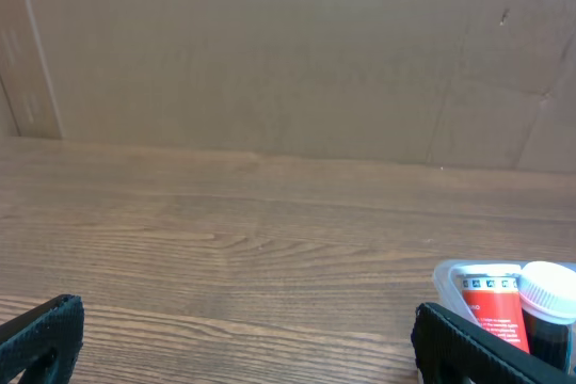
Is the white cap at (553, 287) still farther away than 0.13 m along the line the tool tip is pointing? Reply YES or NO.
NO
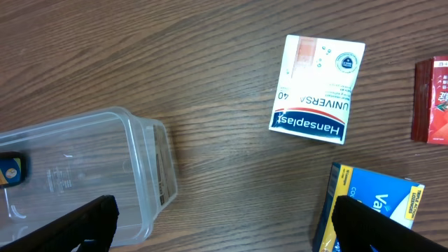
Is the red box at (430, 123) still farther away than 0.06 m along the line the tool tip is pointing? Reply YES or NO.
YES
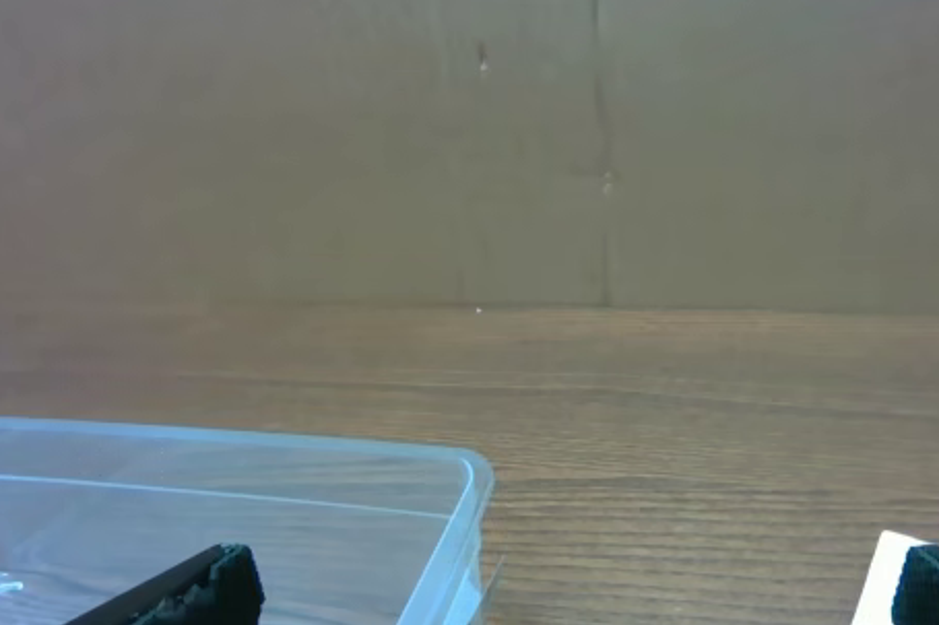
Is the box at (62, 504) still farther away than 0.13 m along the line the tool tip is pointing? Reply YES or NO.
YES
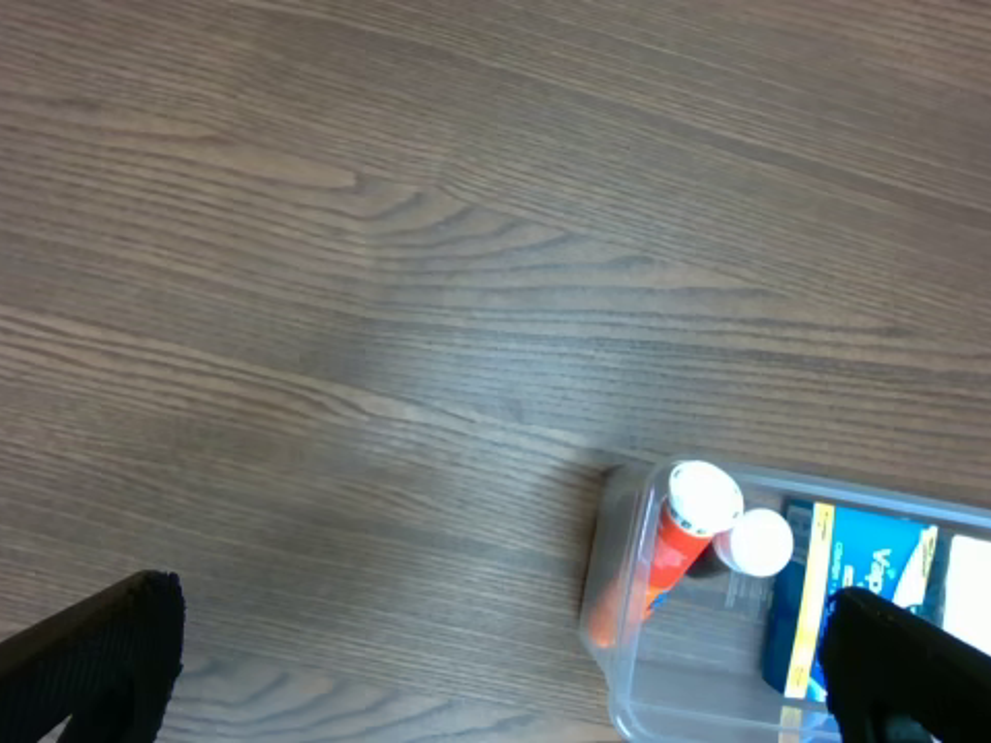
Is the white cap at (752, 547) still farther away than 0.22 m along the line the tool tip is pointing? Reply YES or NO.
NO
